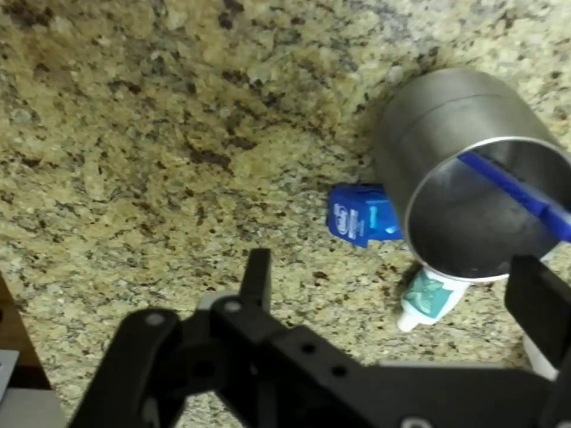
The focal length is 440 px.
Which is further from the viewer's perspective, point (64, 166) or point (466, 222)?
point (64, 166)

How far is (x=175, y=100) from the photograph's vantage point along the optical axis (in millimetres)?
285

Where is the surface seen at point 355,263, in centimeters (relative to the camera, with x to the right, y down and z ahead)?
(5.8, 4.0, 35.5)

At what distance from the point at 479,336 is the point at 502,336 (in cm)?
2.2

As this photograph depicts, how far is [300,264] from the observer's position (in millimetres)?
360

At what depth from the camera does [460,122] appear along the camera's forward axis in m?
0.187

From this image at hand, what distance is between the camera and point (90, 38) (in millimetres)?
267

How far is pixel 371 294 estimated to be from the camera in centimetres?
37.5

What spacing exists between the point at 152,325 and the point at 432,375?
0.065 m

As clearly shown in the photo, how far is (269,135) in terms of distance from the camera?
295 mm

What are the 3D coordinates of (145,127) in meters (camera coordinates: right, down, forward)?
(-0.093, -0.058, 0.298)

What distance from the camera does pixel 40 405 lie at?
1.852 metres

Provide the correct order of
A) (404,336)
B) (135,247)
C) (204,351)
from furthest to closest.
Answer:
(404,336) → (135,247) → (204,351)

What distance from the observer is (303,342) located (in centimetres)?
9.3

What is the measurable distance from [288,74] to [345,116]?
0.150 feet

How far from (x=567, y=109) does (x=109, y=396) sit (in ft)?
0.989

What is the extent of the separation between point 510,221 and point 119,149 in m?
0.252

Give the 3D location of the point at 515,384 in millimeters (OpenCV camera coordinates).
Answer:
(48, 36, 88)

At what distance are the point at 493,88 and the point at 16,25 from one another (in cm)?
27.0

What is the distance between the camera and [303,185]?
0.316 meters

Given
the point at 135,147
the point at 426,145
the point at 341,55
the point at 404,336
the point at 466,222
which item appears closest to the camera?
the point at 426,145

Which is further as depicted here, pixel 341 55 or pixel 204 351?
pixel 341 55

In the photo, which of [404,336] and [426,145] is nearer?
[426,145]
